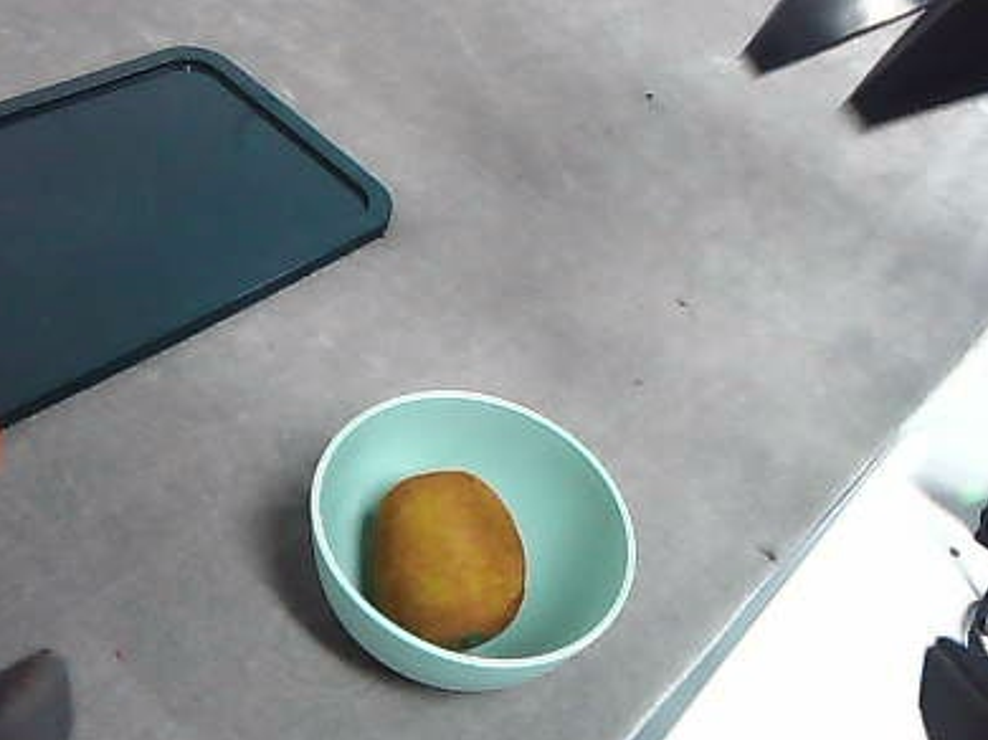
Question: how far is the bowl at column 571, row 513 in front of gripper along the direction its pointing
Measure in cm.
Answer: 30.3 cm

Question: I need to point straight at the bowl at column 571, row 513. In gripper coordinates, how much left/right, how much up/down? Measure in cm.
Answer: right 2.7 cm, down 12.9 cm

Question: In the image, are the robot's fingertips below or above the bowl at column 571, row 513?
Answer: below

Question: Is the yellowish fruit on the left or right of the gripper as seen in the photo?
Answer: left

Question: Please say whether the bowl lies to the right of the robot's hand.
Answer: yep

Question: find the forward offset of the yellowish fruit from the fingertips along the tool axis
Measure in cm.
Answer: 25.9 cm

